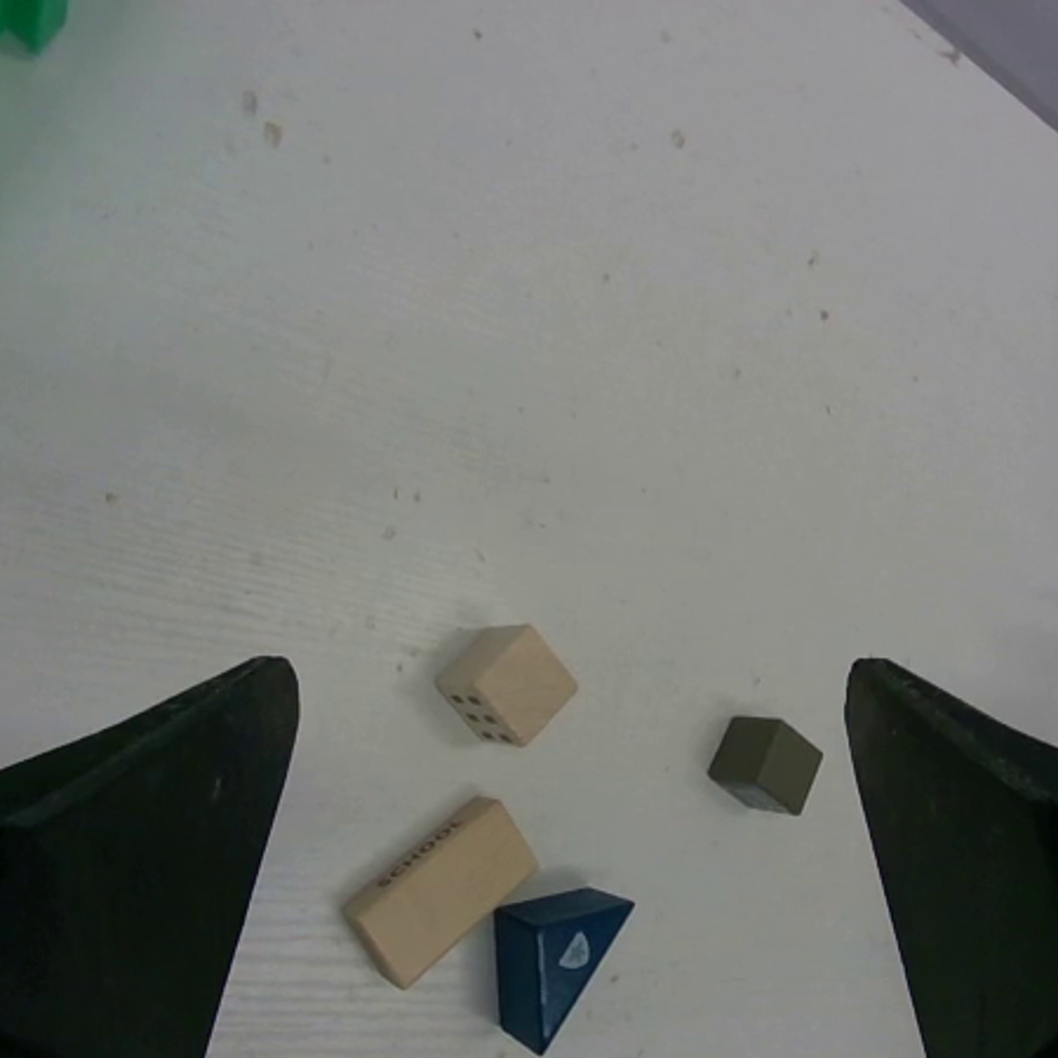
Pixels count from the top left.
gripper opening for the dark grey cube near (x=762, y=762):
1.6 inches
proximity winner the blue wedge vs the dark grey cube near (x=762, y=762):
the blue wedge
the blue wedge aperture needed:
1.5 inches
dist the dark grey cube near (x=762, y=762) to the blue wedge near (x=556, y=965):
4.4 inches
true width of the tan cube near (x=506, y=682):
1.5 inches
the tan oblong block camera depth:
11.6 inches
